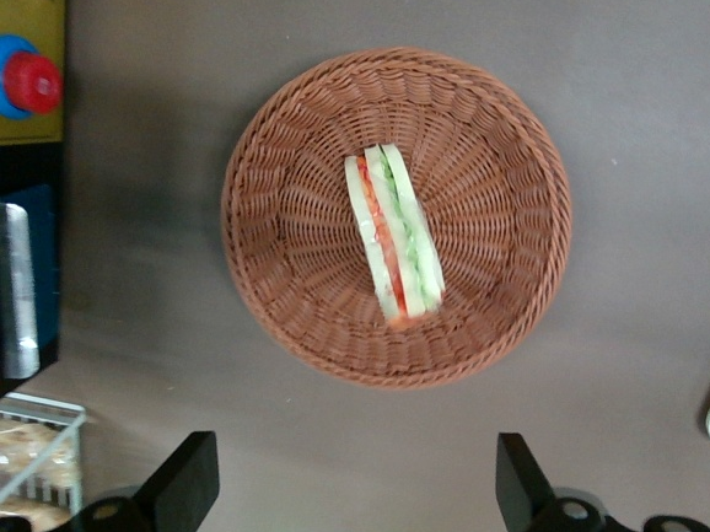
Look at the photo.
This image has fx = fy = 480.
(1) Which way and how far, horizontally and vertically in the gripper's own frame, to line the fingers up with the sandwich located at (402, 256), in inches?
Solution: 0.7 inches to the right, then 1.7 inches up
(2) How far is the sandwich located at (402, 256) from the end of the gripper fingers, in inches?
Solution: 8.1 inches
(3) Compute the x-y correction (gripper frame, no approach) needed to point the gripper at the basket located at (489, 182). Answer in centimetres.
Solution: 9.5 centimetres to the right, then 10.0 centimetres up
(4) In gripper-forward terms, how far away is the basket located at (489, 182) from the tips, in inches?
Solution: 10.8 inches
